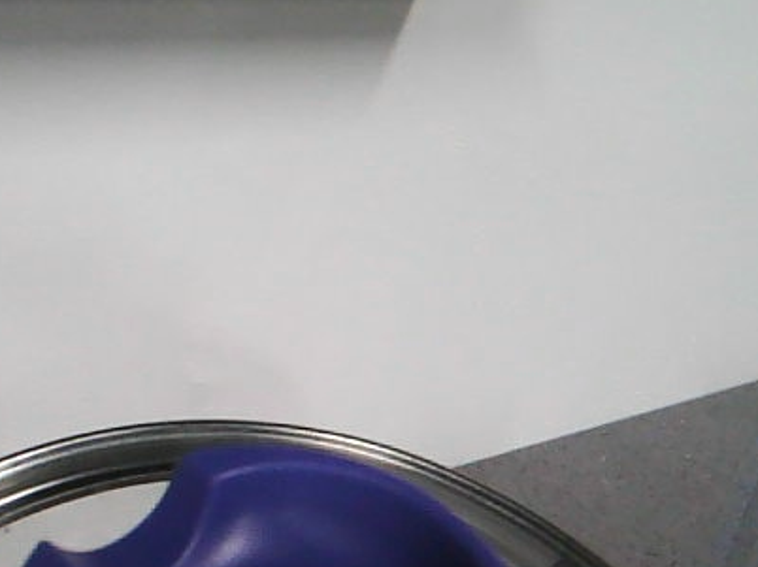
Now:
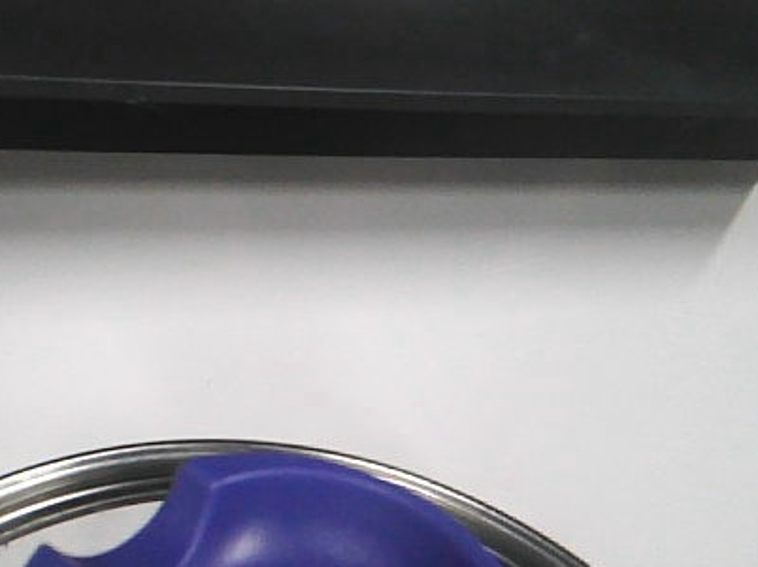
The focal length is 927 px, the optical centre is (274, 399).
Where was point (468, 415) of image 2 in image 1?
[139, 266]
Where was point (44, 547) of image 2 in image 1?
moved
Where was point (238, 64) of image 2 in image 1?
out of view
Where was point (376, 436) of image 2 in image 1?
[32, 298]
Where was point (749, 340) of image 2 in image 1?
[431, 162]
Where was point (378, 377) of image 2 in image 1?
[20, 228]
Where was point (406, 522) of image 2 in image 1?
moved
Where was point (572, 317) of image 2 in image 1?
[239, 146]
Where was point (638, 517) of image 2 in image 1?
[343, 360]
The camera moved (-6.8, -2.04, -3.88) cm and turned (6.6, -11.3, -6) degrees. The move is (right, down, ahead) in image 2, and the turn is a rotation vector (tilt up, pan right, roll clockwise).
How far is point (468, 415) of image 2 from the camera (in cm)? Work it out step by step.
Same point in image 1: (139, 266)
Lens distortion: small
Without the rotation = (139, 266) rotated by (-6.6, 11.3, 6) degrees = (332, 371)
Disparity in x = 332 - 468 = -136 px
Pixels from centre = 332 - 274 = 58 px
Depth = (focal length * move right - pixels from centre * move ahead) / disparity = (927 * (-6.8) - 58 * (-3.88)) / (-136) = (-6303.6 - (-225.04)) / (-136) = -6078.56 / (-136) = 44.7 cm
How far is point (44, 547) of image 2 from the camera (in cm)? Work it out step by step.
Same point in image 1: it moved, so can't triangulate
Estimated depth: about 11.0 cm
